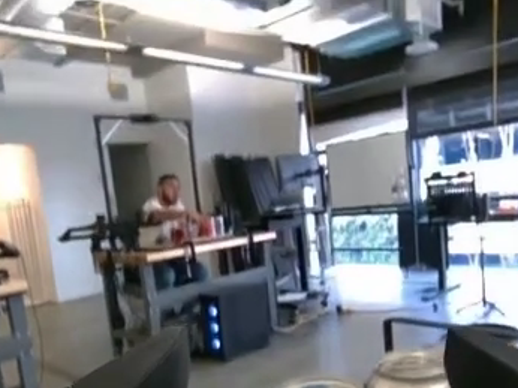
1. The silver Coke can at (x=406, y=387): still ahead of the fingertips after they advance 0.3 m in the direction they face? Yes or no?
no
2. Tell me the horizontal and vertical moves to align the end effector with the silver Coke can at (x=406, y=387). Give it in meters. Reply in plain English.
Approximately 0.072 m right and 0.119 m down.
